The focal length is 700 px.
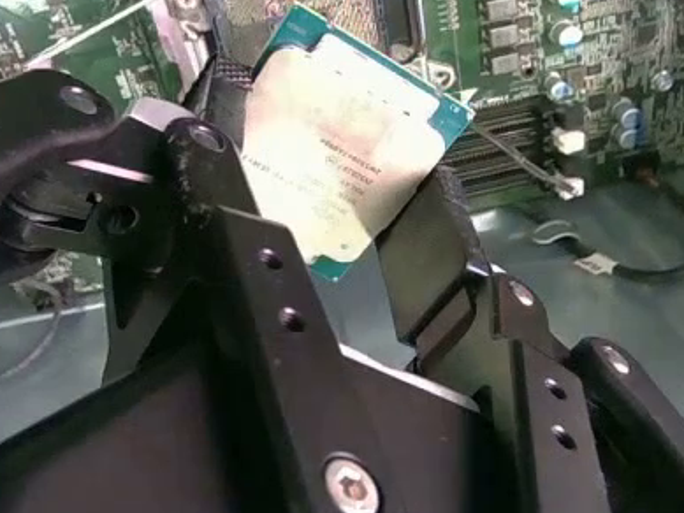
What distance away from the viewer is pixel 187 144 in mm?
109

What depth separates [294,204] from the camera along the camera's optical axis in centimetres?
14.8

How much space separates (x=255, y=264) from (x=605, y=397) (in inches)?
2.48

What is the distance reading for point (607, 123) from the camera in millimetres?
278

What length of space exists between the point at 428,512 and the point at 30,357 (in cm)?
23.0

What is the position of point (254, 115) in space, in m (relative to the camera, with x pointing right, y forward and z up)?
(-0.018, 0.139, 0.029)

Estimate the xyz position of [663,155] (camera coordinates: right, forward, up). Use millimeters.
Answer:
(130, 290, 41)

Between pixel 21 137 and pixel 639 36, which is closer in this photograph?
pixel 21 137

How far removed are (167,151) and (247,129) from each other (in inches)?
1.30

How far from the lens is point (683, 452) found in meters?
0.106

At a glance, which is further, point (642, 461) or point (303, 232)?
point (303, 232)

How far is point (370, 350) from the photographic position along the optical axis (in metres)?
0.246

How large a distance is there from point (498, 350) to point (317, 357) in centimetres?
4.0

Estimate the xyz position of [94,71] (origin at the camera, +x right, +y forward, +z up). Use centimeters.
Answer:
(-8.9, 23.8, 6.6)

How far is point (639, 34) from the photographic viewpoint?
0.256m

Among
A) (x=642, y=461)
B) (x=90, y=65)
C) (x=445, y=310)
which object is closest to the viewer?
(x=642, y=461)

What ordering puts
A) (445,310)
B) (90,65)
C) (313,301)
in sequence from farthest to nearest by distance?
1. (90,65)
2. (445,310)
3. (313,301)

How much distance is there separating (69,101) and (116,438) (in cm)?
5.7

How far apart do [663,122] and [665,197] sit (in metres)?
0.030

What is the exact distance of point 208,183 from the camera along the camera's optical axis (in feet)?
0.336

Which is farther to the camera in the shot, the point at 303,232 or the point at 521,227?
the point at 521,227

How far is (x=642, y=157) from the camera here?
11.39 inches

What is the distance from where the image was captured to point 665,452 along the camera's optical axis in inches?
4.19
